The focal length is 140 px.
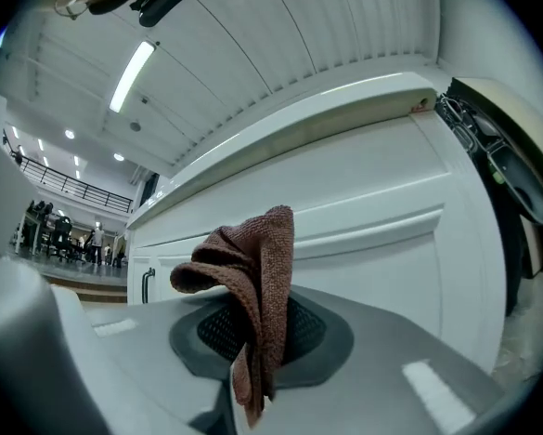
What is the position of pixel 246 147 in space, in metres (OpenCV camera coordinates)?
(-0.035, -0.099, 0.183)

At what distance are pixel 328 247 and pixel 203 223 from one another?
208 mm

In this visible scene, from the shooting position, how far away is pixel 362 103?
0.391 ft

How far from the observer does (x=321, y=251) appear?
133 mm

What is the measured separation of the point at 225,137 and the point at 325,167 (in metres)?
2.612

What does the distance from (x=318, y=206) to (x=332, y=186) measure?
3.2 centimetres

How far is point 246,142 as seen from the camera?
0.182 m

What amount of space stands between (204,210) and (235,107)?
2528mm

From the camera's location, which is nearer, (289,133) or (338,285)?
(338,285)

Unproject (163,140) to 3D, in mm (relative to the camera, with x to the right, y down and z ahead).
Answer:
(-2252, -1595, 2268)

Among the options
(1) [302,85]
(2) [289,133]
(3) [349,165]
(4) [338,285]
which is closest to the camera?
(4) [338,285]

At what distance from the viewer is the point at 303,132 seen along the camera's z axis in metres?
0.162

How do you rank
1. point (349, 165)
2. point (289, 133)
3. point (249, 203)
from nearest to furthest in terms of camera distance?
point (349, 165) < point (289, 133) < point (249, 203)

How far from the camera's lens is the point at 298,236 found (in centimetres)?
14.3

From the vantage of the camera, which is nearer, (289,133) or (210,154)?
(289,133)

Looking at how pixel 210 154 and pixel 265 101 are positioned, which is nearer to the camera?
pixel 210 154

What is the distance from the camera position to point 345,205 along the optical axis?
0.128 metres

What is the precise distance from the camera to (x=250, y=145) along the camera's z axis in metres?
0.181

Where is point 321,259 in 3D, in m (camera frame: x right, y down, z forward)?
(0.051, 0.043, 0.134)

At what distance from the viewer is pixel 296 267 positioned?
0.144 metres

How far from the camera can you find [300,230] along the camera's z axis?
0.471 feet

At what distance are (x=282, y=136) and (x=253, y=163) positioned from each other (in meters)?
0.064

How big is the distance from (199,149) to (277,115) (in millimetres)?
3045
